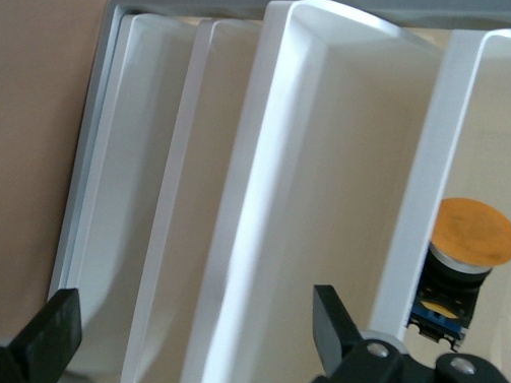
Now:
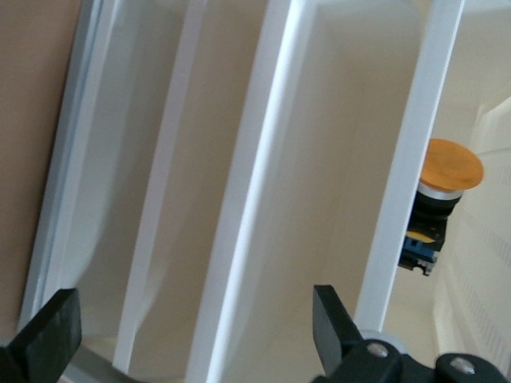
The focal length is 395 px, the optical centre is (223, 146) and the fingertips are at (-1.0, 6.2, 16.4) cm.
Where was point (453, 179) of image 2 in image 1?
[477, 253]
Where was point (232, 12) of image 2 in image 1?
[241, 51]
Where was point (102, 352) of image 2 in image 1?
out of view
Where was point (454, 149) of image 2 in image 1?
[485, 214]
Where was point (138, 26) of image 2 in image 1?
[154, 63]
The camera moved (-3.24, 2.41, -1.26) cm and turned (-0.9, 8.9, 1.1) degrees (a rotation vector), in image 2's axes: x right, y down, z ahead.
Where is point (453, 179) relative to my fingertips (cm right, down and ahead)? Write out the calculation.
Match in image 1: (477, 253)
Lens distortion: small
With the camera's turn undone = (477, 253) rotated by (0.9, -8.9, -1.1) degrees = (399, 234)
Shift in y = 234 - 179 = 55 px
Pixels from centre = 234 - 146 = 88 px
Depth = (focal length * move down - pixels from centre * move ahead) / shift = (395 * 2.41 - 88 * (-1.26)) / 55 = (951.95 - (-110.88)) / 55 = 1062.83 / 55 = 19.3 cm
Right of the camera ≈ 11.4 cm
Down from the camera ≈ 1.6 cm
Offset = (right, down, depth) - fingertips = (11.4, 1.6, 19.3) - (-1.0, 6.2, 16.4) = (12.4, -4.6, 2.9) cm
Is that point where the fingertips would close? no
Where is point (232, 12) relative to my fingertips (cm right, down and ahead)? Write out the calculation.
Match in image 1: (241, 51)
Lens distortion: small
With the camera's turn undone = (241, 51) rotated by (0.9, -8.9, -1.1) degrees = (177, 44)
Shift in x = 177 - 232 = -55 px
Pixels from centre = 177 - 223 = -46 px
Depth = (focal length * move right - pixels from centre * move ahead) / shift = (395 * (-3.24) - (-46) * (-1.26)) / (-55) = (-1279.8 - 57.96) / (-55) = -1337.76 / (-55) = 24.3 cm
Right of the camera = (x - centre x) * depth / focal length = (232 - 223) * 24.3 / 395 = 0.6 cm
Down from the camera = (y - centre y) * depth / focal length = (12 - 146) * 24.3 / 395 = -8.2 cm
Offset = (right, down, depth) - fingertips = (0.6, -8.2, 24.3) - (-1.0, 6.2, 16.4) = (1.6, -14.4, 7.9) cm
Is that point where the fingertips would close? no
